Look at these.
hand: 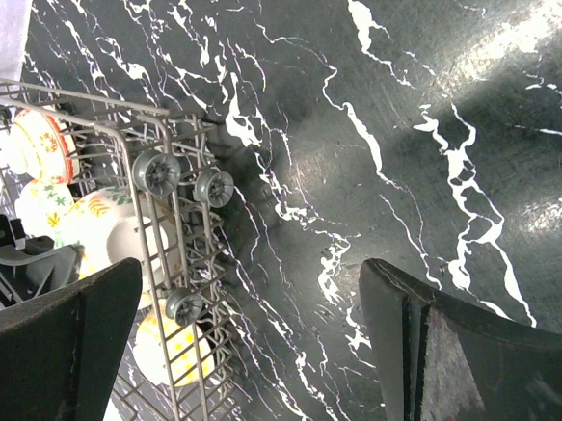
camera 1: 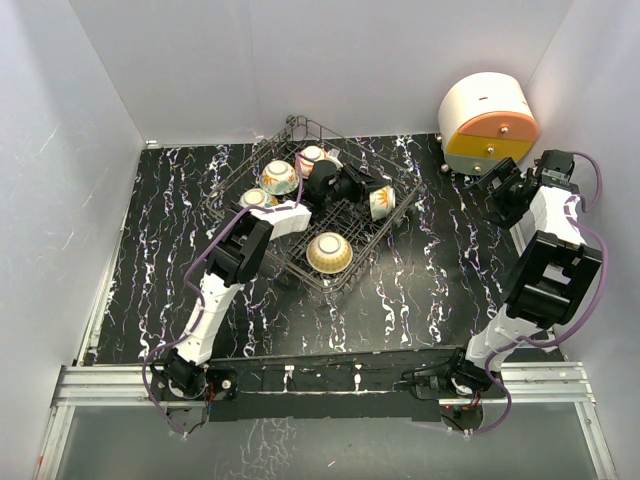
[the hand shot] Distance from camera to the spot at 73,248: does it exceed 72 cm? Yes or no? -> No.
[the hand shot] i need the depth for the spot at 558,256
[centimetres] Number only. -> 20.0
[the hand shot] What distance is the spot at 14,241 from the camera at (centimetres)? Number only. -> 39.3
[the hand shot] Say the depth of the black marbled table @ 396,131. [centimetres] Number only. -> 23.0
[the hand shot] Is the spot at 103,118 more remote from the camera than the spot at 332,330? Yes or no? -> Yes.
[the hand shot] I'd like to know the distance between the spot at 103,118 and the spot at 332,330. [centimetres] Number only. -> 34.3
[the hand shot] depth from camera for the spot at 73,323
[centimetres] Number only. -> 9.2
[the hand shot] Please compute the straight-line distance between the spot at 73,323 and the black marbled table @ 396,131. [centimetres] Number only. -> 19.8
